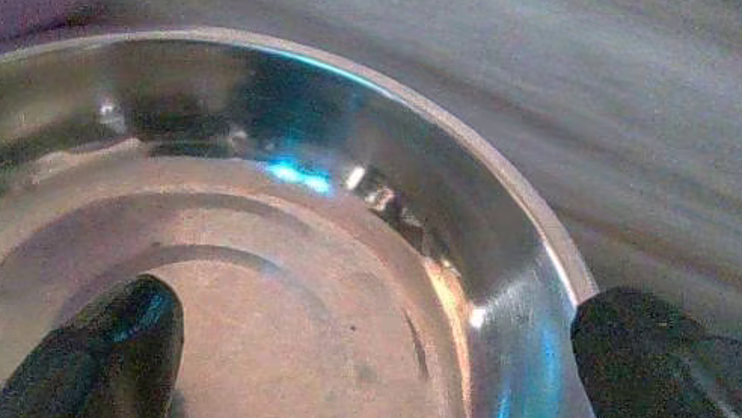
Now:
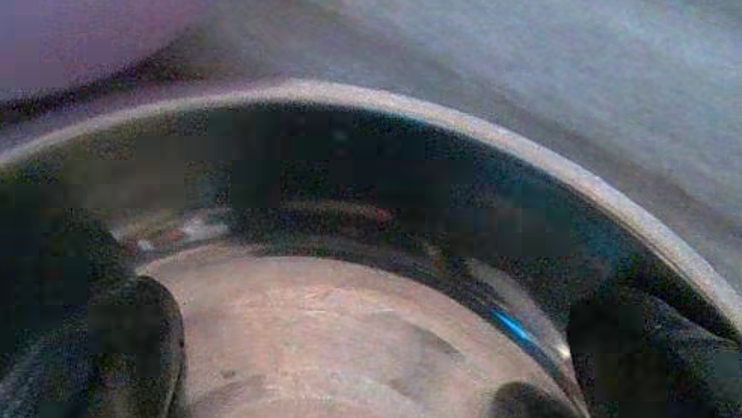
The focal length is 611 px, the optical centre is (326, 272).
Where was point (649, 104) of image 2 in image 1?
[484, 43]
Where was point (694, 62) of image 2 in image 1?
[520, 13]
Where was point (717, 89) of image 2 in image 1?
[536, 31]
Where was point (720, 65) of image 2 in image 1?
[539, 14]
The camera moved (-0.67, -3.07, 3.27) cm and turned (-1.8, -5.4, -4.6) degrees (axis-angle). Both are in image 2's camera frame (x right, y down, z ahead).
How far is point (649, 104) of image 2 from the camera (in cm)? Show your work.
Same point in image 1: (484, 43)
Lens distortion: small
With the camera's turn undone = (484, 43) rotated by (1.8, 5.4, 4.6) degrees = (569, 30)
Parallax in x = 569 − 649 = -80 px
Pixels from centre = 569 − 326 = 243 px
Depth = (focal length × move right − pixels from centre × move ahead) / parallax = (611 × (-0.67) − 243 × 3.27) / (-80) = (-409.37 − 794.61) / (-80) = -1203.98 / (-80) = 15.0 cm
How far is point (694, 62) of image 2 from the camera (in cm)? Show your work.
Same point in image 1: (520, 13)
Lens distortion: small
With the camera's turn undone = (520, 13) rotated by (1.8, 5.4, 4.6) degrees = (611, 0)
Parallax in x = 611 − 694 = -83 px
Pixels from centre = 611 − 326 = 285 px
Depth = (focal length × move right − pixels from centre × move ahead) / parallax = (611 × (-0.67) − 285 × 3.27) / (-83) = (-409.37 − 931.95) / (-83) = -1341.32 / (-83) = 16.2 cm
